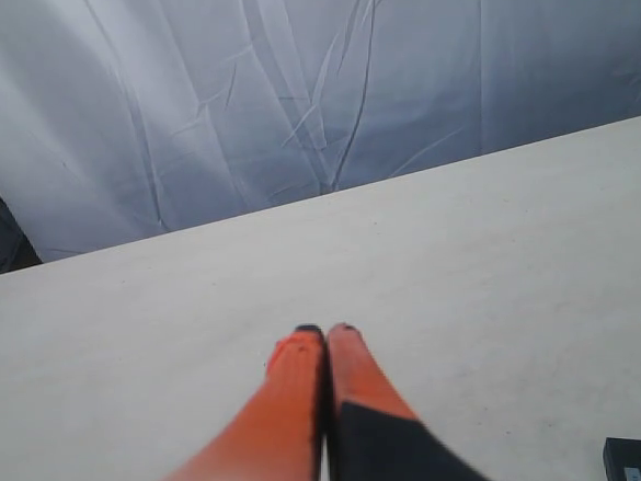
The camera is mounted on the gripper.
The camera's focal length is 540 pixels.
What is the distance between the camera and pixel <232, 86>?
A. 338.8 cm
B. 74.6 cm
C. 159.0 cm
B
Pixel <30, 376> — depth?
A. 25.4 cm
B. 54.7 cm
B
Please determine whether pixel <217, 89> is closer to the camera than pixel <413, 342>.
A. No
B. Yes
A
What is the distance between pixel <217, 89> and pixel <30, 376>, measured point to point?
A. 86.3 cm
B. 42.3 cm
C. 176.1 cm
D. 359.2 cm
B
So which is further, pixel <218, 161> or pixel <341, 219>?
A. pixel <341, 219>
B. pixel <218, 161>
B
How far away from the viewer does pixel <630, 304> sit?
A. 73.0 cm
B. 50.0 cm
B
Pixel <630, 304> to pixel <341, 219>, how far?
A. 15.3 cm
B. 66.6 cm
C. 31.9 cm
C
Now find how far pixel <413, 342> is from pixel <232, 86>.
A. 31.7 cm
B. 22.5 cm
C. 62.6 cm
D. 44.5 cm
D
